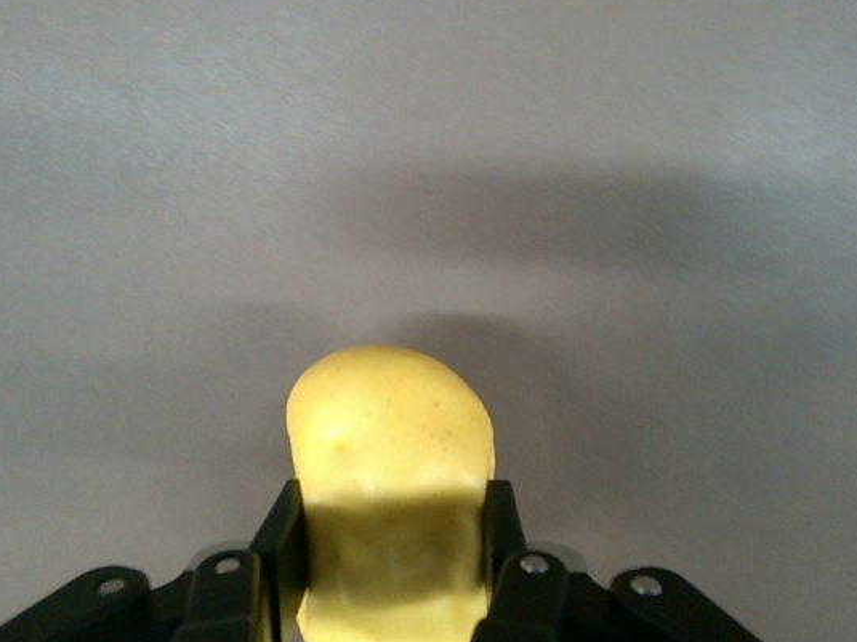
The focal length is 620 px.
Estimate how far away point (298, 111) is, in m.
0.19
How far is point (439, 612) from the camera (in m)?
0.14
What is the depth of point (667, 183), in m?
0.20
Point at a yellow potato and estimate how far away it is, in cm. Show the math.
Location: (391, 434)
Edge pixels: (306, 514), (481, 514)
Size in the image = 481 − 306 = 175 px
Physical size ≈ 3.8 cm
Distance from the camera = focal length × physical size ÷ size in the image = 620 × 3.8 ÷ 175 = 13.5 cm
